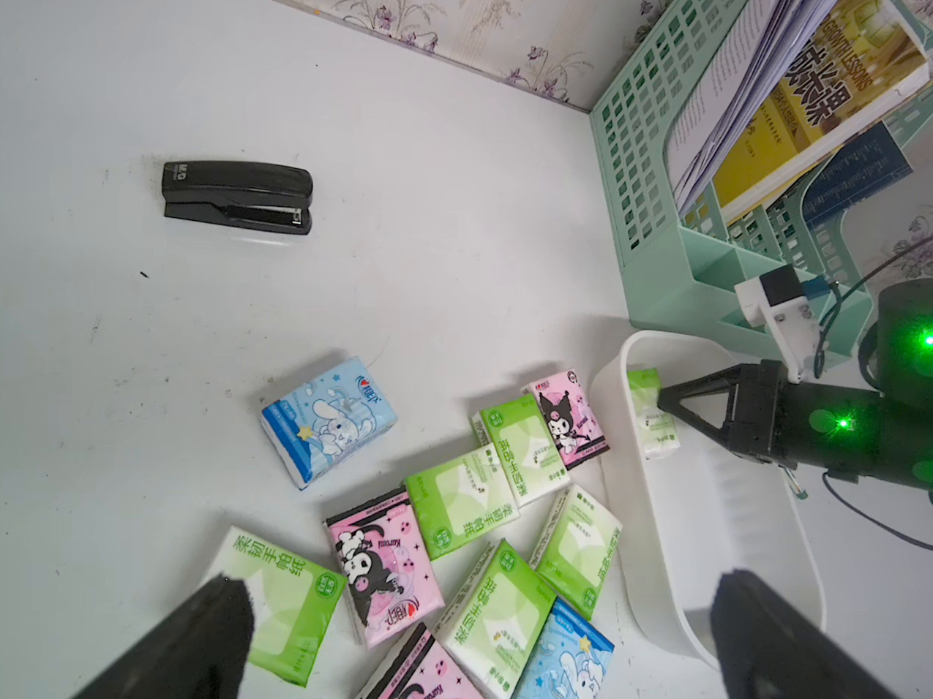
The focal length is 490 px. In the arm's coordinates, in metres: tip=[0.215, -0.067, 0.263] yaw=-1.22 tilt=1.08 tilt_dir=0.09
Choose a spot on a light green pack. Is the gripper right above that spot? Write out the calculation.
Light green pack: at (496, 614)
Going straight down, the gripper lands at: (303, 624)
Error right in the picture ≈ 0.118 m
Error up in the picture ≈ 0.006 m
Picture right, in the arm's axes = (cos(yaw), sin(yaw)) = (cos(-1.22), sin(-1.22)) = (0.344, -0.939)
Picture up, in the arm's axes = (-sin(yaw), cos(yaw)) = (0.939, 0.344)
Move = error right · picture right + error up · picture up = 0.118 · (0.344, -0.939) + 0.006 · (0.939, 0.344) = (0.046, -0.109) m
Goal = tip + move = (0.215, -0.067) + (0.046, -0.109) = (0.261, -0.176) m
Distance to move = √(0.046² + (-0.109)²) = 0.118 m
Lined up (within 0.02 m)? 0.118 ≥ 0.02, so no
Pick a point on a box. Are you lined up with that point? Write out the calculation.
Box: at (335, 413)
Going straight down, the gripper lands at: (303, 624)
Error right in the picture ≈ 0.000 m
Error up in the picture ≈ 0.116 m
Picture right, in the arm's axes = (cos(yaw), sin(yaw)) = (cos(-1.22), sin(-1.22)) = (0.344, -0.939)
Picture up, in the arm's axes = (-sin(yaw), cos(yaw)) = (0.939, 0.344)
Move = error right · picture right + error up · picture up = 0.000 · (0.344, -0.939) + 0.116 · (0.939, 0.344) = (0.109, 0.040) m
Goal = tip + move = (0.215, -0.067) + (0.109, 0.040) = (0.324, -0.027) m
Distance to move = √(0.109² + 0.040²) = 0.116 m
Lined up (within 0.02 m)? 0.116 ≥ 0.02, so no
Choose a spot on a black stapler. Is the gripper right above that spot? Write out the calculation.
Black stapler: at (213, 191)
Going straight down, the gripper lands at: (303, 624)
Error right in the picture ≈ -0.112 m
Error up in the picture ≈ 0.253 m
Picture right, in the arm's axes = (cos(yaw), sin(yaw)) = (cos(-1.22), sin(-1.22)) = (0.344, -0.939)
Picture up, in the arm's axes = (-sin(yaw), cos(yaw)) = (0.939, 0.344)
Move = error right · picture right + error up · picture up = -0.112 · (0.344, -0.939) + 0.253 · (0.939, 0.344) = (0.199, 0.192) m
Goal = tip + move = (0.215, -0.067) + (0.199, 0.192) = (0.414, 0.125) m
Distance to move = √(0.199² + 0.192²) = 0.277 m
Lined up (within 0.02 m)? 0.277 ≥ 0.02, so no
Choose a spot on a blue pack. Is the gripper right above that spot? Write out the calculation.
Blue pack: at (560, 687)
Going straight down, the gripper lands at: (303, 624)
Error right in the picture ≈ 0.163 m
Error up in the picture ≈ -0.031 m
Picture right, in the arm's axes = (cos(yaw), sin(yaw)) = (cos(-1.22), sin(-1.22)) = (0.344, -0.939)
Picture up, in the arm's axes = (-sin(yaw), cos(yaw)) = (0.939, 0.344)
Move = error right · picture right + error up · picture up = 0.163 · (0.344, -0.939) + (-0.031) · (0.939, 0.344) = (0.027, -0.164) m
Goal = tip + move = (0.215, -0.067) + (0.027, -0.164) = (0.242, -0.231) m
Distance to move = √(0.027² + (-0.164)²) = 0.166 m
Lined up (within 0.02 m)? 0.166 ≥ 0.02, so no
